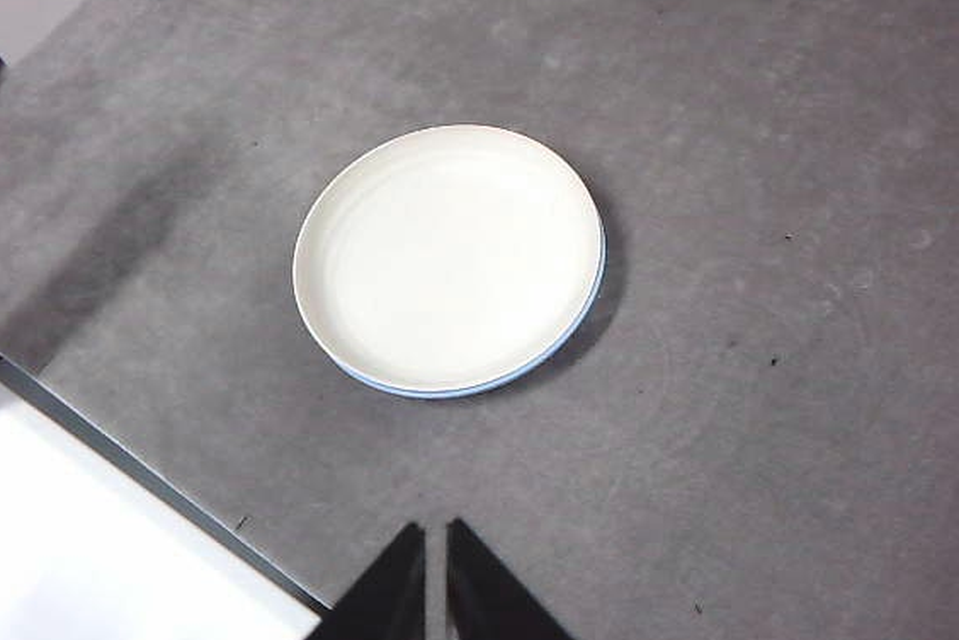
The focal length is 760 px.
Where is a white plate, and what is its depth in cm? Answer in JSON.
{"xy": [449, 251], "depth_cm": 51.9}
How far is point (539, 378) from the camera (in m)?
0.467
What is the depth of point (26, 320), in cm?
59.6
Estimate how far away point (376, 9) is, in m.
0.673
